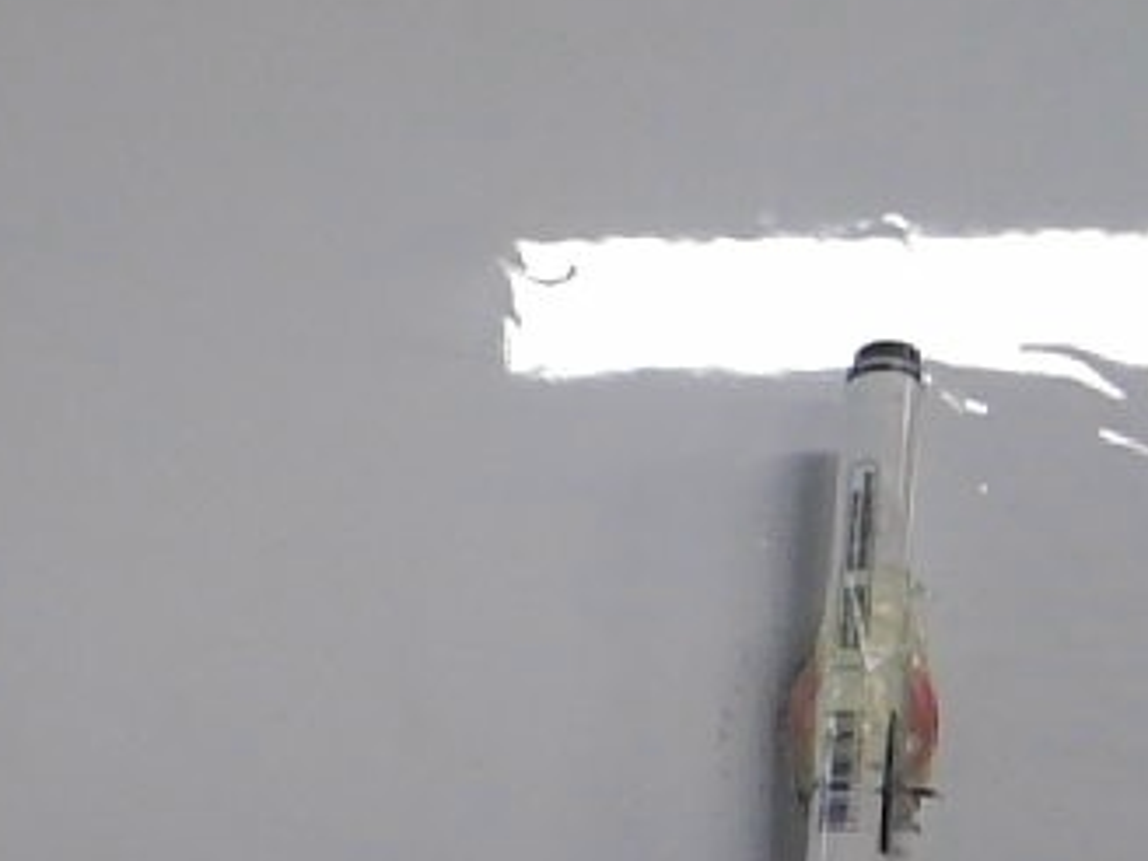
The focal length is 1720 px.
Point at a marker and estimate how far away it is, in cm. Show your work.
Pixel: (859, 712)
Edges: (799, 679), (929, 679)
Span in the image = 929 - 799 = 130 px
True span ≈ 2.6 cm
Depth = focal length · true span / span in the image = 1720 · 2.6 / 130 = 34.4 cm
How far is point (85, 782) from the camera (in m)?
0.35
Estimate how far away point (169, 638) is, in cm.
35.8
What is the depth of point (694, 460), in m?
0.38
